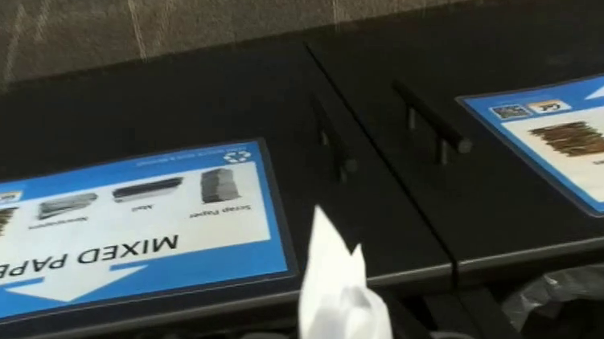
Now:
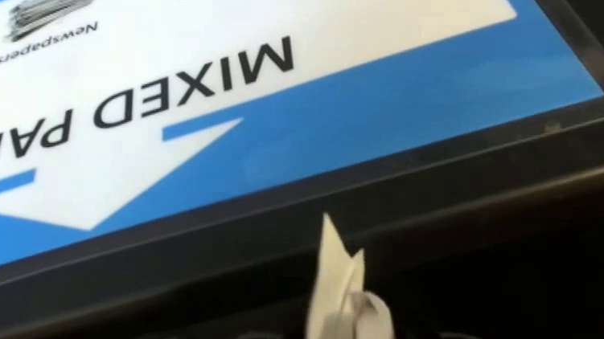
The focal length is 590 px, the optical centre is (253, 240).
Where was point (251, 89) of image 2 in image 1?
[155, 254]
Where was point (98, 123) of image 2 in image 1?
[79, 261]
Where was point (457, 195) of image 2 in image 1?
[225, 299]
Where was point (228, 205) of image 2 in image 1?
[133, 296]
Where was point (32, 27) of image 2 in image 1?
[51, 214]
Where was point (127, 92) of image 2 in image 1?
[96, 249]
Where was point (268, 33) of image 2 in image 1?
[169, 232]
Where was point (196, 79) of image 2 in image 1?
[131, 247]
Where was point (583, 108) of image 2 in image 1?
[278, 273]
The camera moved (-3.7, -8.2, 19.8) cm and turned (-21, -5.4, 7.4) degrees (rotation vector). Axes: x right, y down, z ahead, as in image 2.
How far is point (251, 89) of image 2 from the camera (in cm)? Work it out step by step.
Same point in image 1: (155, 254)
Lens distortion: small
Without the rotation = (155, 254) rotated by (21, 5.4, -7.4) degrees = (196, 41)
Parallax in x = 196 - 251 = -55 px
Pixels from centre = 196 - 253 = -57 px
Depth = (focal length × move right - pixels from centre × move ahead) / parallax = (590 × (-3.7) - (-57) × 19.8) / (-55) = (-2183 - (-1128.6)) / (-55) = -1054.4 / (-55) = 19.2 cm
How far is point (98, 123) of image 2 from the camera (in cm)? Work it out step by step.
Same point in image 1: (79, 261)
Lens distortion: small
Without the rotation = (79, 261) rotated by (21, 5.4, -7.4) degrees = (121, 60)
Parallax in y = 60 - 123 = -63 px
Pixels from centre = 60 - 240 = -180 px
Depth = (focal length × move down - pixels from centre × move ahead) / parallax = (590 × (-8.2) - (-180) × 19.8) / (-63) = (-4838 - (-3564)) / (-63) = -1274 / (-63) = 20.2 cm
